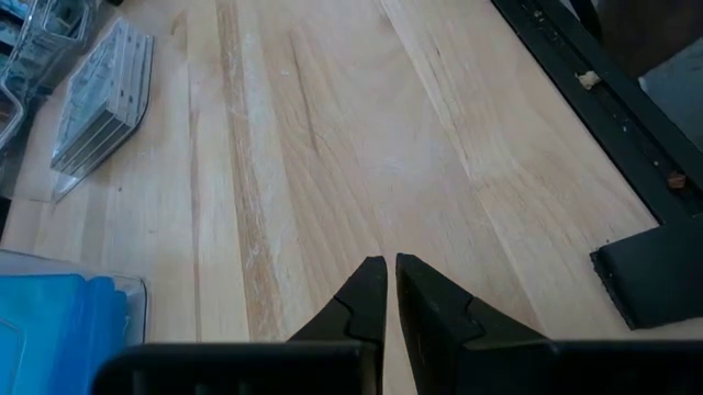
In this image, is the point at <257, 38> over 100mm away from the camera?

yep

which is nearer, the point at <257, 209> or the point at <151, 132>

the point at <257, 209>

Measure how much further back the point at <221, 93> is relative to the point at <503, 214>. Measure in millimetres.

152mm

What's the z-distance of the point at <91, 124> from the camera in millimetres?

359mm

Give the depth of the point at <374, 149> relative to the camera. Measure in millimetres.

180mm

